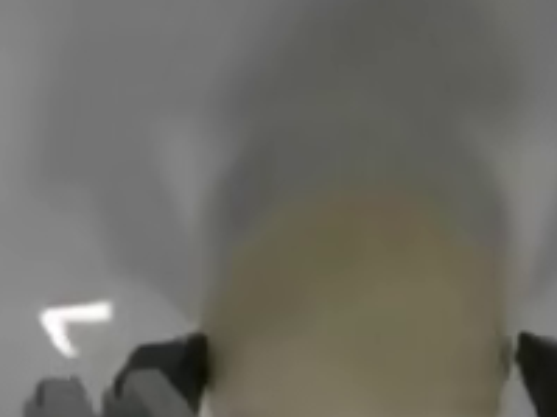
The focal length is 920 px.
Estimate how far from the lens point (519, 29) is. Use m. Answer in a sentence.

In camera coordinates, point (519, 29) has a depth of 0.235 m.

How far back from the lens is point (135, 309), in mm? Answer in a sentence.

Point (135, 309) has a depth from the camera of 242 mm.

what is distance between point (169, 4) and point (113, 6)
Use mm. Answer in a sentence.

Point (113, 6) lies at a distance from point (169, 4) of about 14 mm.

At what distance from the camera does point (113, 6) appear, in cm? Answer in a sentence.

Point (113, 6) lies at roughly 23.2 cm from the camera.

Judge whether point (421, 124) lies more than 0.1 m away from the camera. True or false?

true

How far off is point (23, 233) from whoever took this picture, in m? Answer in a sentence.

The z-distance from the camera to point (23, 233) is 0.238 m.

